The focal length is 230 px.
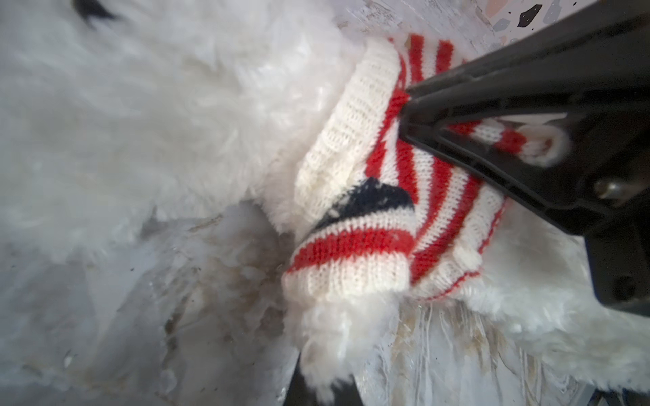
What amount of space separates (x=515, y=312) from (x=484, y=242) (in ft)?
0.18

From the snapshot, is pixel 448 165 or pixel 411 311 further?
pixel 411 311

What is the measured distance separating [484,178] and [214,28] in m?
0.11

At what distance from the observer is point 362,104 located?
0.09m

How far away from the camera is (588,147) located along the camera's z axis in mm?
78

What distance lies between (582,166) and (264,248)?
0.456 ft

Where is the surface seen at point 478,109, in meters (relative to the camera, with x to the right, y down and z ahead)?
(0.053, -0.033, 0.076)

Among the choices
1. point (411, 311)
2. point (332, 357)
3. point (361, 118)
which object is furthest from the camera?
point (411, 311)

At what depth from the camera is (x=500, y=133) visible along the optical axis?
94mm

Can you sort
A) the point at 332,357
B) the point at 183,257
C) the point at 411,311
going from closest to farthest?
1. the point at 332,357
2. the point at 183,257
3. the point at 411,311

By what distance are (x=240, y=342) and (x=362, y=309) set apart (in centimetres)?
7.4

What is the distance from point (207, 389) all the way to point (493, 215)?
145 mm

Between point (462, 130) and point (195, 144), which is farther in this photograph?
point (462, 130)

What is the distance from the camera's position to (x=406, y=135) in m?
0.09

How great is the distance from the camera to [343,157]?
3.29 inches

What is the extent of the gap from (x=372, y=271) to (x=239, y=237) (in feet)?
0.28

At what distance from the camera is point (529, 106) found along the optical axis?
0.07 meters

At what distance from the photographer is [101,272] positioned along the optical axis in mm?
100

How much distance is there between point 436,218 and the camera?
9.7 cm

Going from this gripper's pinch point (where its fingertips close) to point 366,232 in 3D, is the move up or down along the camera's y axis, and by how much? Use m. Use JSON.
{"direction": "up", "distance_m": 0.045}

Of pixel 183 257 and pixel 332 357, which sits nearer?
pixel 332 357

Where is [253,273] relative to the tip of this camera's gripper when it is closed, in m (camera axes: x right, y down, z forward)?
(-0.036, -0.020, 0.032)

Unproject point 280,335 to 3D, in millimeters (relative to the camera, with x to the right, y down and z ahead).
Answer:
(-21, 60, 121)

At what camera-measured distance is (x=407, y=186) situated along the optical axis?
91 millimetres

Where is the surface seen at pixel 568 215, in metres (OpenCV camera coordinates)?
(0.094, 0.001, 0.086)

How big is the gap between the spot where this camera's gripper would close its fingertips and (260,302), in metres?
0.04

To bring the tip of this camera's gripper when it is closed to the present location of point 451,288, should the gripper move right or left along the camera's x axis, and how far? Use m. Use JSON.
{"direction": "right", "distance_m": 0.058}
